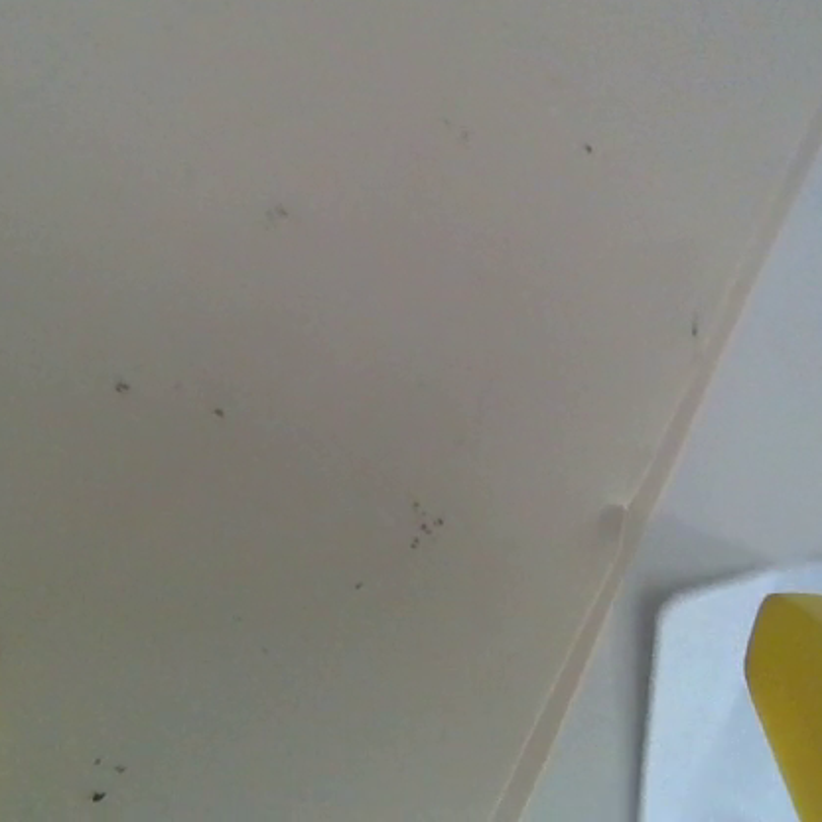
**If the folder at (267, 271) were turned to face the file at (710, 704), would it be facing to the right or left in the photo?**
right

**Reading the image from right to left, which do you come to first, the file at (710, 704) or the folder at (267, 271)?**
the file

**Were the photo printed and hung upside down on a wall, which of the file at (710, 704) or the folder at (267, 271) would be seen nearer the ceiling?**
the file

